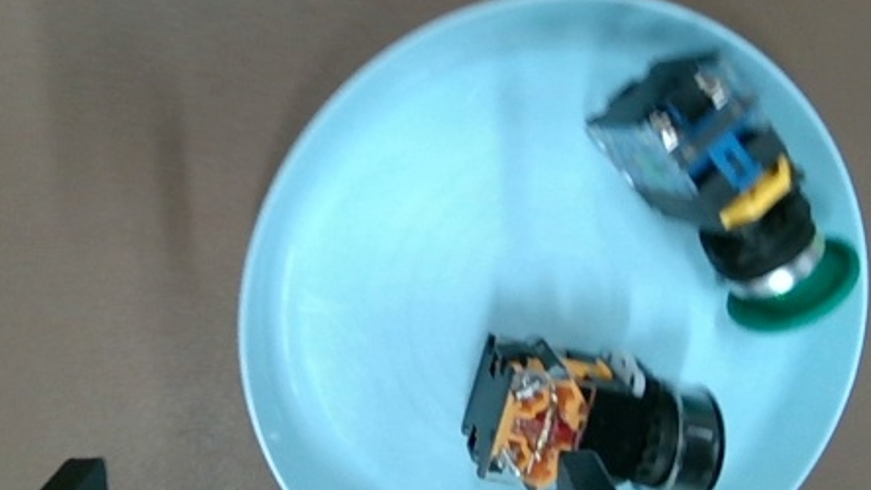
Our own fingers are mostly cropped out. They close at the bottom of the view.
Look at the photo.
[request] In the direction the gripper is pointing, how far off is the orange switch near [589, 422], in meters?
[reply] 0.041
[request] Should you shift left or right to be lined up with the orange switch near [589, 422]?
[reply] right
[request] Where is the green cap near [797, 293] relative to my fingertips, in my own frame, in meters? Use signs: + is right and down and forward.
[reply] (+0.125, -0.028, +0.049)
